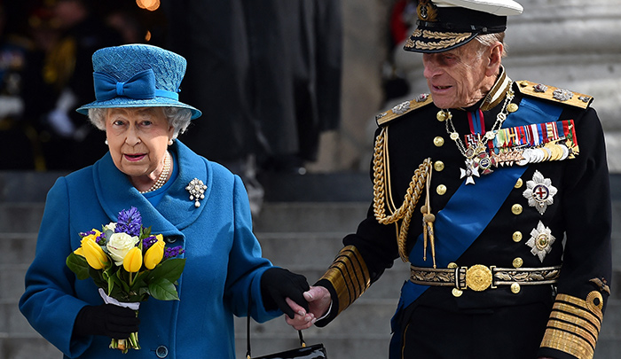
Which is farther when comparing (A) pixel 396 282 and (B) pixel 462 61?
(A) pixel 396 282

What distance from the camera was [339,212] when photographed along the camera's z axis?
13656 mm

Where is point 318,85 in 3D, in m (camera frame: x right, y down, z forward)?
(0.06, -0.73, 16.09)

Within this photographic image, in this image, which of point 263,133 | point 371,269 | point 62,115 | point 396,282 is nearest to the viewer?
point 371,269

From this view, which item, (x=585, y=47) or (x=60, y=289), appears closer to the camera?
(x=60, y=289)

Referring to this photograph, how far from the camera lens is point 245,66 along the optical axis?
14289 millimetres

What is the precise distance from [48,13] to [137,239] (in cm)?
1578

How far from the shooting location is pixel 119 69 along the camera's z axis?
21.3 ft

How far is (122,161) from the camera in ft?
21.3

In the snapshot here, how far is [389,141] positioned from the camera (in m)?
7.20

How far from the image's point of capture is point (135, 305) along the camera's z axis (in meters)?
6.26

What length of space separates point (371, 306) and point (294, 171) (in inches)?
188

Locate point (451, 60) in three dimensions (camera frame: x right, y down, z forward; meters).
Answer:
(0.45, -0.38, 6.64)

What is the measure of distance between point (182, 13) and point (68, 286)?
8.03 m

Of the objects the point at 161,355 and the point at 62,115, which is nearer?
the point at 161,355

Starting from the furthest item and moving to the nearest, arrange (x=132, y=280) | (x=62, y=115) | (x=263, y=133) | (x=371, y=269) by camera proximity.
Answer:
(x=62, y=115), (x=263, y=133), (x=371, y=269), (x=132, y=280)

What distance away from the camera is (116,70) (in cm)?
650

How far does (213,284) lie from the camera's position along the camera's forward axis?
6645 millimetres

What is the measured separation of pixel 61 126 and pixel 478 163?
1397 cm

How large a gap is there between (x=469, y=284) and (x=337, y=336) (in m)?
4.51

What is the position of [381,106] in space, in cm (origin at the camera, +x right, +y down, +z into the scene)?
(80, -82, 2342)

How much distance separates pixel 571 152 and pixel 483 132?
372 millimetres

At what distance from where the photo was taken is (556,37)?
15.1 meters
